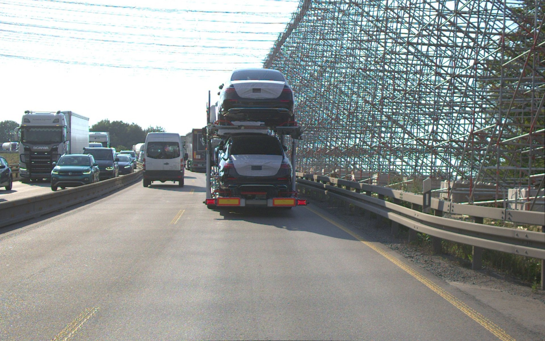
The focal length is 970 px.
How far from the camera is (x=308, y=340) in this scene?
325 inches

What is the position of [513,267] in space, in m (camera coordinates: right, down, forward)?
(3.35, 1.37, 13.42)

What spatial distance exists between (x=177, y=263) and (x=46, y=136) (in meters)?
42.0

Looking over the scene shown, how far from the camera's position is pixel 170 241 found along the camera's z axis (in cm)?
1724

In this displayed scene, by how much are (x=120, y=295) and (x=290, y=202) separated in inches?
522

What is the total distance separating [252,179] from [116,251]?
10.4m

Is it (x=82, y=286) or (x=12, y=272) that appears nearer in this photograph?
(x=82, y=286)

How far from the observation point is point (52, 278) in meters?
12.0

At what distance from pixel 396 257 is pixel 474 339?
6.76 metres

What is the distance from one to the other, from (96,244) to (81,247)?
64cm

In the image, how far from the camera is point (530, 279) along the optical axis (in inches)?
501

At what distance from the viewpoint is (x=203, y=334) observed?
8.44 metres

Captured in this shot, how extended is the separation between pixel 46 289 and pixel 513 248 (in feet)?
18.5

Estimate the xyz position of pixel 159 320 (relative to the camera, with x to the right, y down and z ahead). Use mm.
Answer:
(-1036, 1423, 9087)

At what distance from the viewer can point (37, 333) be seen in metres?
8.32

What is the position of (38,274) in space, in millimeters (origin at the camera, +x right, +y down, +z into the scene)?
(-2883, 1332, 12092)

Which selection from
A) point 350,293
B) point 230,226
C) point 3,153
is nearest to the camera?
point 350,293

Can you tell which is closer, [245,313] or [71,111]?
[245,313]

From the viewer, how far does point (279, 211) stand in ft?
88.8

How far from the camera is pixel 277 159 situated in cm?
2366

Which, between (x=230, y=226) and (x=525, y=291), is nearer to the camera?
(x=525, y=291)

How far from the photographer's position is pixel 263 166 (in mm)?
23647

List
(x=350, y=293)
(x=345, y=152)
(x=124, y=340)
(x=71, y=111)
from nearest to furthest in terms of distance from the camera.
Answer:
(x=124, y=340) → (x=350, y=293) → (x=71, y=111) → (x=345, y=152)
